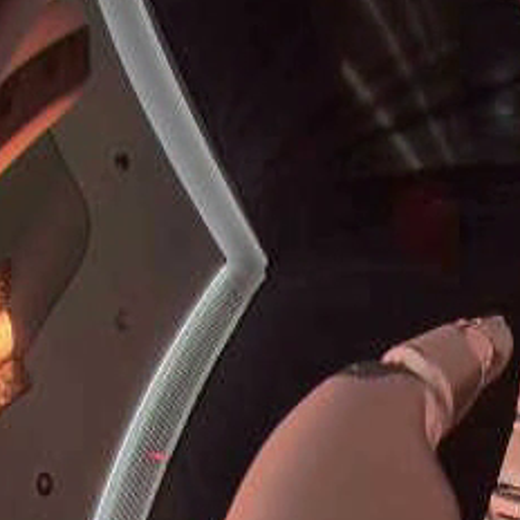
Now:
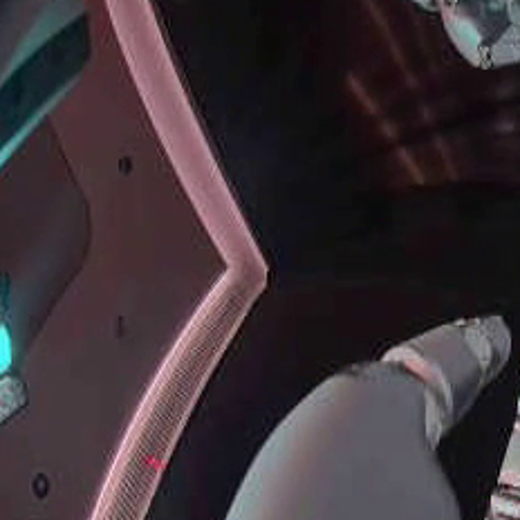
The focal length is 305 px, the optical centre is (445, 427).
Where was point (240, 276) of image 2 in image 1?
[240, 270]
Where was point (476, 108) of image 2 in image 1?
[471, 92]
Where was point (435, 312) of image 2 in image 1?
[435, 302]
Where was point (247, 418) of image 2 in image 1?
[250, 409]
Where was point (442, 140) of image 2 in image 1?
[438, 125]
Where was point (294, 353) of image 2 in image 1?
[295, 342]
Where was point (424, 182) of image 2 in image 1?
[421, 168]
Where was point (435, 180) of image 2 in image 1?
[432, 165]
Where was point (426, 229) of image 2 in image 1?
[425, 215]
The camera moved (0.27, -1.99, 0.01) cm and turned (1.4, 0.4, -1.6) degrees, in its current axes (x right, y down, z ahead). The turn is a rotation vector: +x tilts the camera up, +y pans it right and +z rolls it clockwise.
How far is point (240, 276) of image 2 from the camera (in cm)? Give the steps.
Same point in image 1: (240, 270)
Lens distortion: too large to triangulate
Depth by eye ≈ 113.9 cm
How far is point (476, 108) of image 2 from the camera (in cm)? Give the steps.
Same point in image 1: (471, 92)
Lens distortion: too large to triangulate
Depth by eye ≈ 75.5 cm
